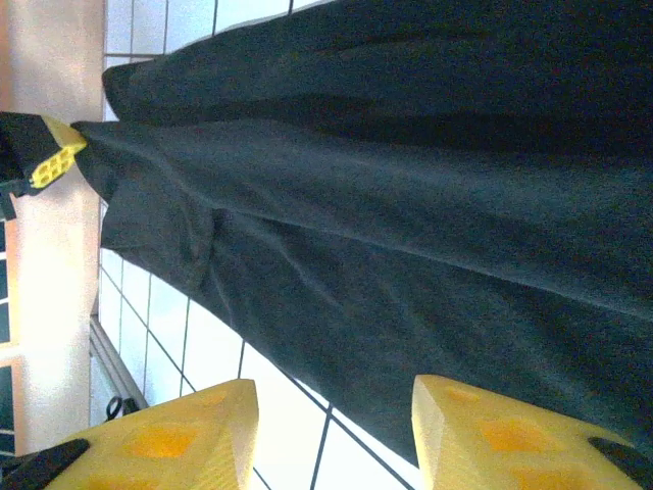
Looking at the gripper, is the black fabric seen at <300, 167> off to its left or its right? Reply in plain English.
It's left for the black fabric seen at <300, 167>.
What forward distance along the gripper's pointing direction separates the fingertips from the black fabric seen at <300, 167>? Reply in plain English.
About 14.9cm, forward only.
